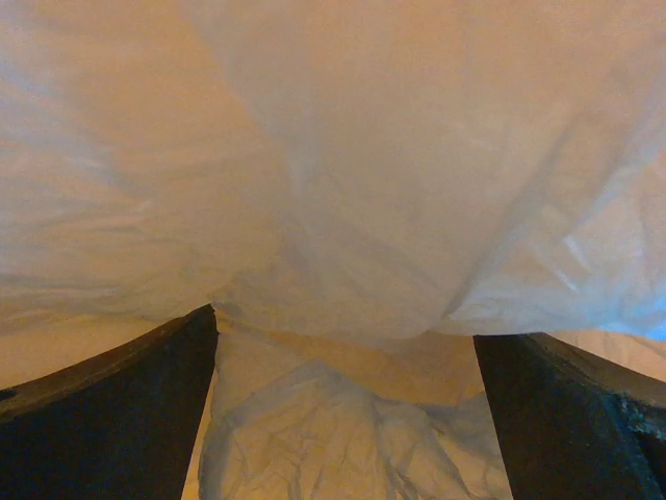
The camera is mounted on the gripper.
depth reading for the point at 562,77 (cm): 14.0
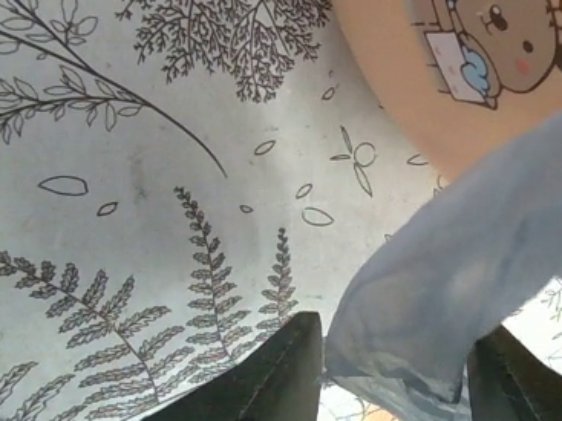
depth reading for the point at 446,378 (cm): 13.6
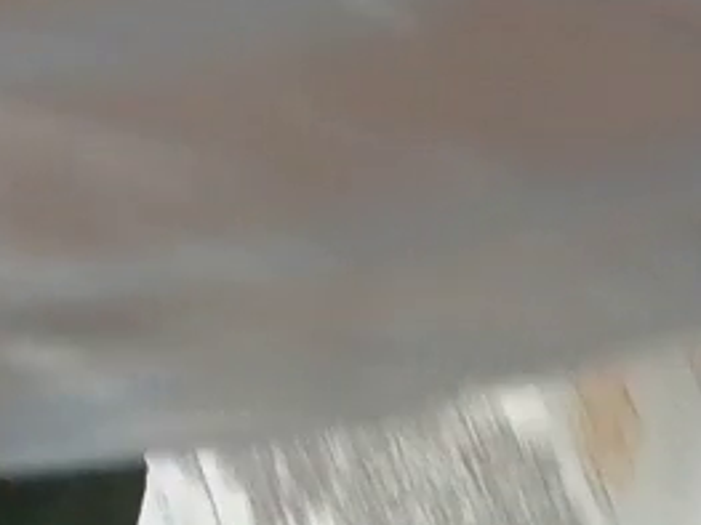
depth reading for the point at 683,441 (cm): 18.5
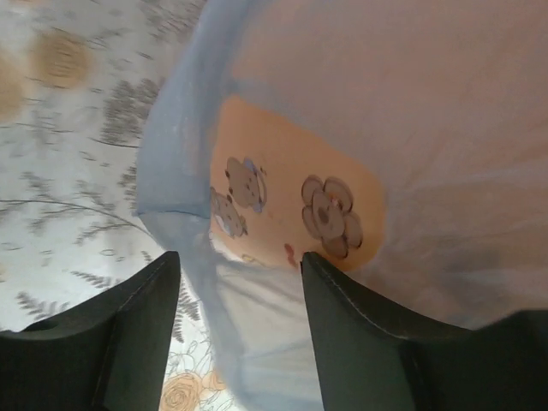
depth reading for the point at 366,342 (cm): 7.4
